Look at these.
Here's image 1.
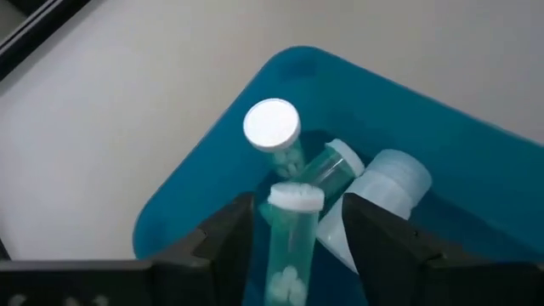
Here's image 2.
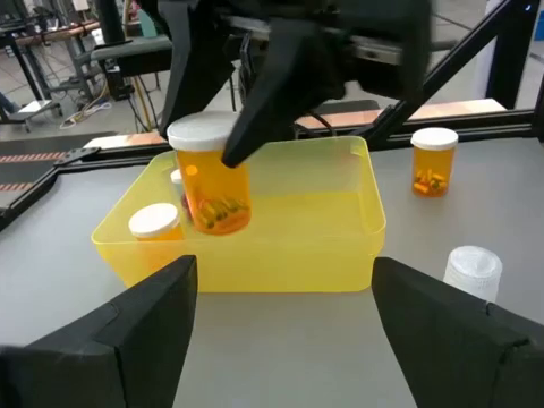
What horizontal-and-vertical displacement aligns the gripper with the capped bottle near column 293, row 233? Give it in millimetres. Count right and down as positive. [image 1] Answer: (-1, +25)
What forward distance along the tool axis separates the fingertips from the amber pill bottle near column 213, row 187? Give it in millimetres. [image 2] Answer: 98
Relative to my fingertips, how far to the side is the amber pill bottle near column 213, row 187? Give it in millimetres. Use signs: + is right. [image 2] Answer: -33
